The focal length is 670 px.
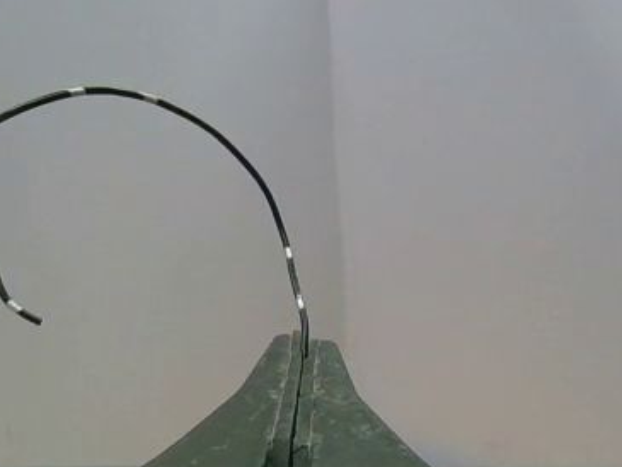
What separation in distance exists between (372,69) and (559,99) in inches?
10.12

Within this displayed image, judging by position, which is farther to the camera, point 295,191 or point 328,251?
point 328,251

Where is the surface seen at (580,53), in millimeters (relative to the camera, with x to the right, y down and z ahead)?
(301, -200, 745)

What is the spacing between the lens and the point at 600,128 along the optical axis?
750 millimetres

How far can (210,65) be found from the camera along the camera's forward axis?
30.65 inches

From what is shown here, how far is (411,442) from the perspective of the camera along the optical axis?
1047mm

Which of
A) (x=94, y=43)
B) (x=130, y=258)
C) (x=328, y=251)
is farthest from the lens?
(x=328, y=251)

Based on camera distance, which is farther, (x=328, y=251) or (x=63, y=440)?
(x=328, y=251)

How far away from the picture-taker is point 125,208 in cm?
71.5

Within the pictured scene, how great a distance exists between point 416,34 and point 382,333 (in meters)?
0.438

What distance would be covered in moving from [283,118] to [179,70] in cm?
17.8

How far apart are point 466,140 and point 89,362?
20.65 inches

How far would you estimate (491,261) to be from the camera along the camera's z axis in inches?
34.49

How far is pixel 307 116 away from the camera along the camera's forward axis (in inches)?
36.32

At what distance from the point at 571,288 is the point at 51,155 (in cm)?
61.2

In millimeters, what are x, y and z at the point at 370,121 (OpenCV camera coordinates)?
(83, -154, 935)

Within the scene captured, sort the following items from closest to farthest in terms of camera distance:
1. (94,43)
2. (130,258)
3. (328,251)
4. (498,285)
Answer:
(94,43), (130,258), (498,285), (328,251)

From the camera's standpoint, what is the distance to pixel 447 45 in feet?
2.753

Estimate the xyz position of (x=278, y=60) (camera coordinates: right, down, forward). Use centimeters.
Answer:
(-4.0, -21.8, 86.2)

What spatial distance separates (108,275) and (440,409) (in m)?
0.547

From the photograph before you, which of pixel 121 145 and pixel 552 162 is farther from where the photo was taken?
pixel 552 162

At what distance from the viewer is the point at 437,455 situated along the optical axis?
1.019 m

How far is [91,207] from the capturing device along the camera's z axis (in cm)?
68.4
